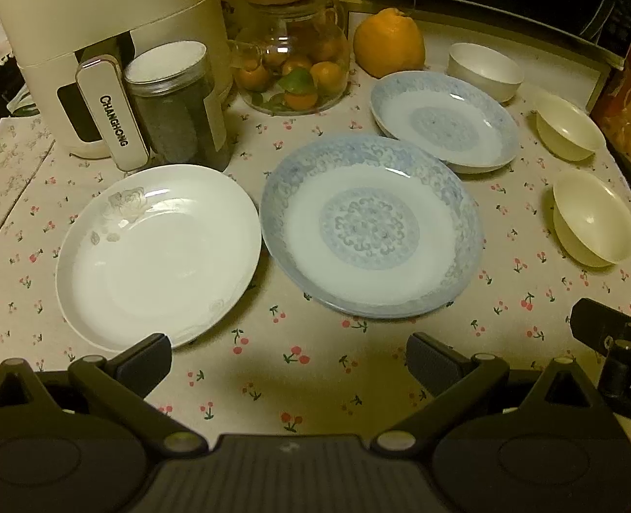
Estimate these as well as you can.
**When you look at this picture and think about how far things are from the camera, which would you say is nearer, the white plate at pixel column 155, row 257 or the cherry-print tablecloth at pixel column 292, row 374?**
the cherry-print tablecloth

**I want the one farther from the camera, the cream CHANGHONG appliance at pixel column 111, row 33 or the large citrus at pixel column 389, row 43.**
the large citrus

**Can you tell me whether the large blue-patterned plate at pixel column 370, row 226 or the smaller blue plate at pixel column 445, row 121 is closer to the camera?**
the large blue-patterned plate

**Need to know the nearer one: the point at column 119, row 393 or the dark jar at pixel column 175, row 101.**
the point at column 119, row 393

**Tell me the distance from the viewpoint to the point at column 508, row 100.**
44.0 centimetres

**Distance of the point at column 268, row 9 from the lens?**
29.4 centimetres

